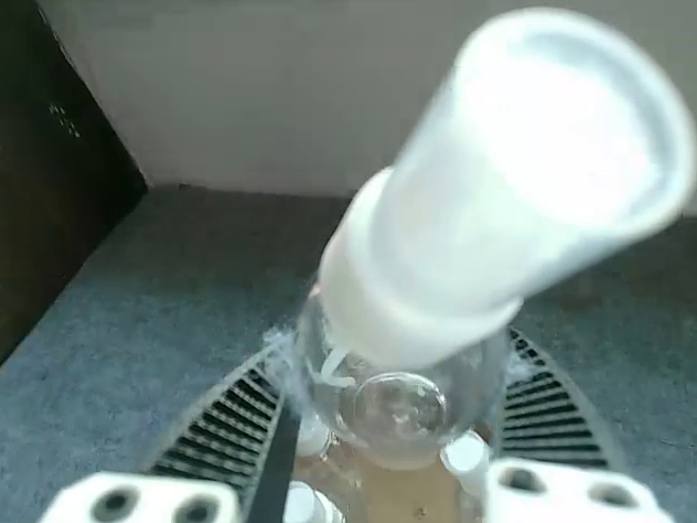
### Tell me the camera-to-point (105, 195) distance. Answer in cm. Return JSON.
{"result_cm": 58.6}

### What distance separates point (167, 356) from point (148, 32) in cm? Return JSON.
{"result_cm": 29.1}

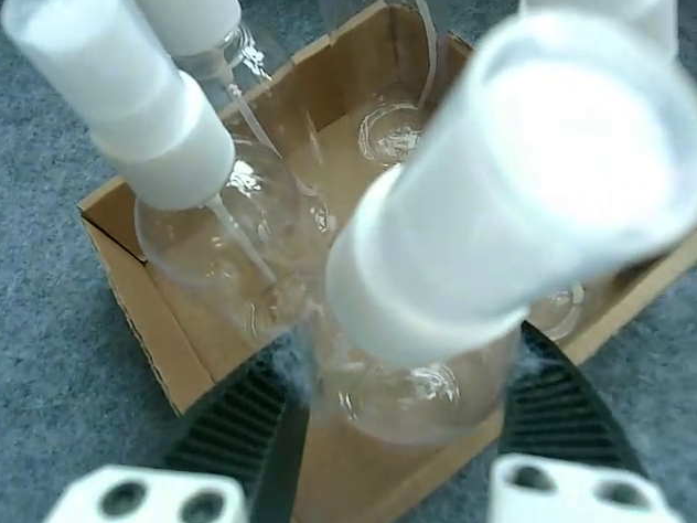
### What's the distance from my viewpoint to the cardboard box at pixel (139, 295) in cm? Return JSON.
{"result_cm": 18.6}

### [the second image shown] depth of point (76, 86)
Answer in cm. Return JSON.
{"result_cm": 8.0}

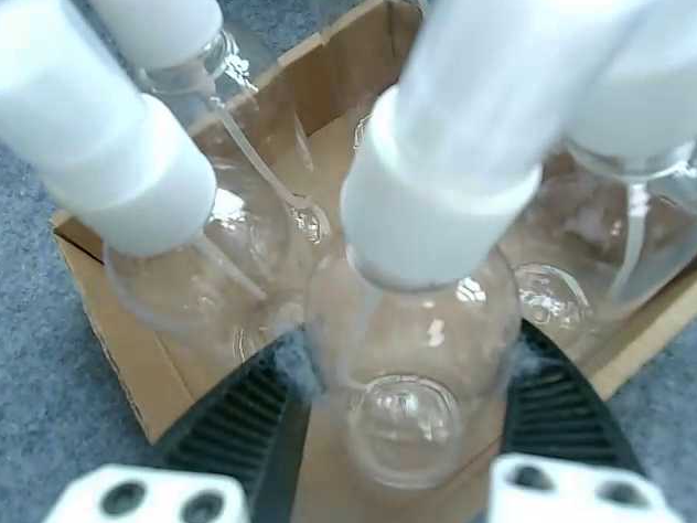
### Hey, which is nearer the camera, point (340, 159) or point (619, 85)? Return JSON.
{"result": "point (619, 85)"}

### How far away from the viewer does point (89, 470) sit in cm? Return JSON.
{"result_cm": 17.9}

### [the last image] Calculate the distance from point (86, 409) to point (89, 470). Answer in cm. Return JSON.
{"result_cm": 2.2}

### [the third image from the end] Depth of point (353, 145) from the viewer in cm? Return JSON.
{"result_cm": 47.3}

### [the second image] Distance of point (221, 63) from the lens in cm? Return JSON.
{"result_cm": 12.8}

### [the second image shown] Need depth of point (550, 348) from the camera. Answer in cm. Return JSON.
{"result_cm": 10.6}

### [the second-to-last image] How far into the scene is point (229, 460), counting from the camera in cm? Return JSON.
{"result_cm": 8.7}

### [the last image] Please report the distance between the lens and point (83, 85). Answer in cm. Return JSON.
{"result_cm": 6.5}

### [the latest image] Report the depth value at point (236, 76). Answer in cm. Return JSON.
{"result_cm": 11.9}

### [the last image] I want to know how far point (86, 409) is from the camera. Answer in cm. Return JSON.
{"result_cm": 18.8}

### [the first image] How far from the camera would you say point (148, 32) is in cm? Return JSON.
{"result_cm": 44.8}

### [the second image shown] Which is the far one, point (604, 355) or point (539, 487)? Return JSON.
{"result": "point (604, 355)"}

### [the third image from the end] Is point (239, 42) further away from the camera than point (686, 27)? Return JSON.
{"result": true}

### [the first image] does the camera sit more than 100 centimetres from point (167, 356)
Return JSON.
{"result": false}

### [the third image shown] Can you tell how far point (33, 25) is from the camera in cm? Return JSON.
{"result_cm": 5.8}

